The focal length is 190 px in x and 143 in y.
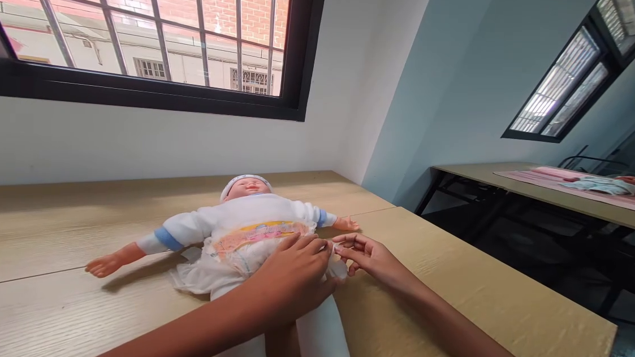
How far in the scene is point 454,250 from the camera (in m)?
0.446

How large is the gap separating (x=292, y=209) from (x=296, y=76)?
0.587 metres

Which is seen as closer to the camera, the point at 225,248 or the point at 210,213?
the point at 225,248

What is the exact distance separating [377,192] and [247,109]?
67.7 cm

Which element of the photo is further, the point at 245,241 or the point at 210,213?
the point at 210,213

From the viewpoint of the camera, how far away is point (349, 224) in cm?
44.9

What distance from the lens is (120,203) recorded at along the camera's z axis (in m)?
0.484

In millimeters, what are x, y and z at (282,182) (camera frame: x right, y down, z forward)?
(-136, 20, 713)

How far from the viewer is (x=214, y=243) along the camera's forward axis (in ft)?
0.870

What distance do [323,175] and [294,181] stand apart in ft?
0.452

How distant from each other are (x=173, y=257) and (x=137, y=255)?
0.185 feet

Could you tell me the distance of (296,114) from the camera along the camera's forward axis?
26.48 inches

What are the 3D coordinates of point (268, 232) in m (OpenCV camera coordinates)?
(-0.072, 0.105, 0.275)

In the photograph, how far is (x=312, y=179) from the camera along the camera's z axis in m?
0.753

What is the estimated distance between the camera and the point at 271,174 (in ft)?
2.533

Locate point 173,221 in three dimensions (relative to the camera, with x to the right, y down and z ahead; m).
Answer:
(-0.253, 0.100, 0.320)

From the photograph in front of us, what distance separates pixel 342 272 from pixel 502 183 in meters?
1.839

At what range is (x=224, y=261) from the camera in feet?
0.774

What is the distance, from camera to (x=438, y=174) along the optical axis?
1.363 meters

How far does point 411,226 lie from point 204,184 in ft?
2.594
